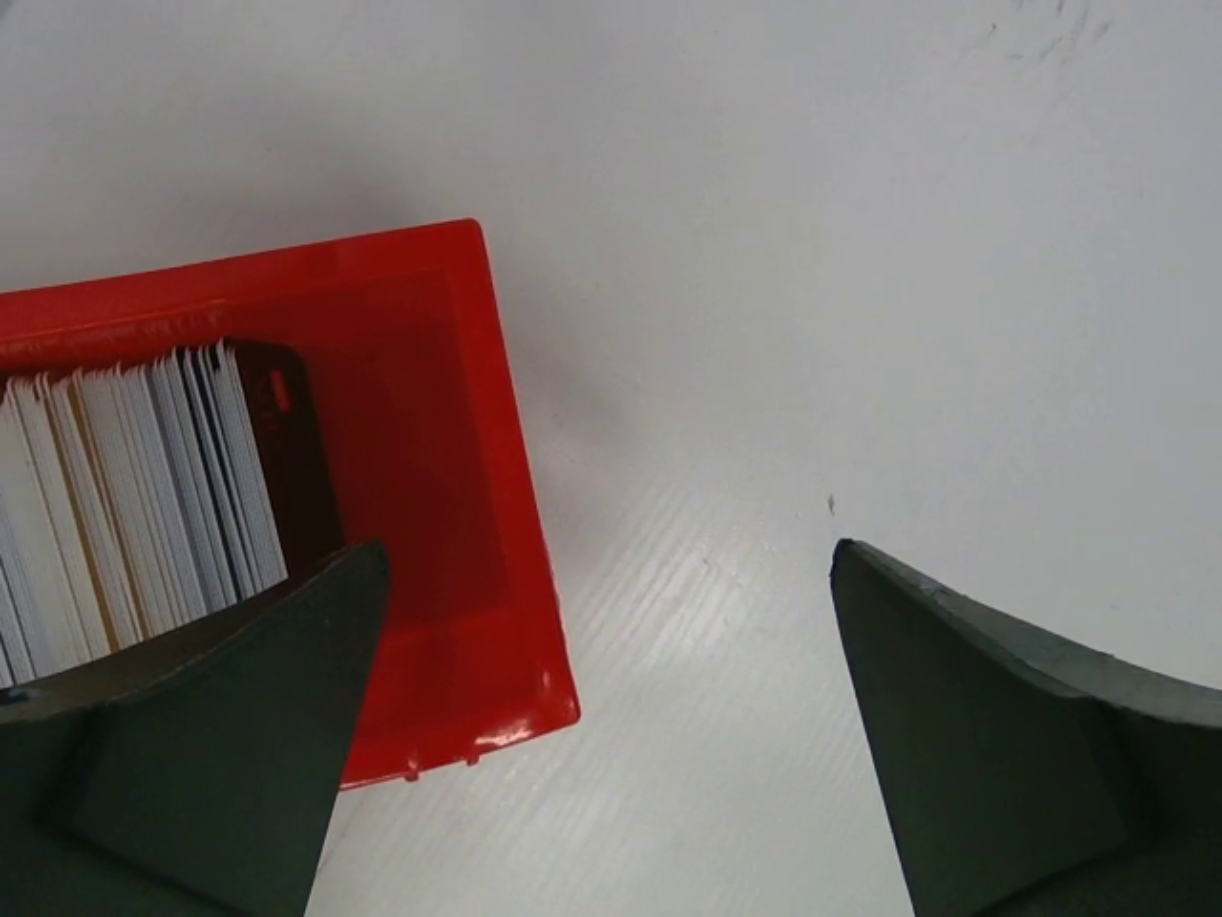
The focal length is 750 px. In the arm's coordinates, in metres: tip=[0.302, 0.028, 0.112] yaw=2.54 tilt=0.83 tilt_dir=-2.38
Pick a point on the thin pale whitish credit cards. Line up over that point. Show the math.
Thin pale whitish credit cards: pixel (132, 507)
Going straight down, the gripper lands at: (533, 495)
Offset right in the picture ≈ -0.102 m
Offset up in the picture ≈ 0.007 m
Picture right, in the arm's axes = (cos(yaw), sin(yaw)) = (cos(2.54), sin(2.54)) = (-0.824, 0.566)
Picture up, in the arm's axes = (-sin(yaw), cos(yaw)) = (-0.566, -0.824)
Move = offset right × picture right + offset up × picture up = -0.102 × (-0.824, 0.566) + 0.007 × (-0.566, -0.824) = (0.080, -0.063) m
New position = tip + move = (0.302, 0.028) + (0.080, -0.063) = (0.382, -0.035) m
Length of the move = √(0.080² + (-0.063)²) = 0.102 m
Lined up before moving (within 0.02 m)? 0.102 ≥ 0.02, so no
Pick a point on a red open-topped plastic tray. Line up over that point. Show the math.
Red open-topped plastic tray: pixel (459, 478)
Going straight down, the gripper lands at: (533, 495)
Offset right in the picture ≈ -0.025 m
Offset up in the picture ≈ 0.007 m
Picture right, in the arm's axes = (cos(yaw), sin(yaw)) = (cos(2.54), sin(2.54)) = (-0.824, 0.566)
Picture up, in the arm's axes = (-sin(yaw), cos(yaw)) = (-0.566, -0.824)
Move = offset right × picture right + offset up × picture up = -0.025 × (-0.824, 0.566) + 0.007 × (-0.566, -0.824) = (0.017, -0.020) m
New position = tip + move = (0.302, 0.028) + (0.017, -0.020) = (0.319, 0.008) m
Length of the move = √(0.017² + (-0.020)²) = 0.026 m
Lined up before moving (within 0.02 m)? 0.026 ≥ 0.02, so no
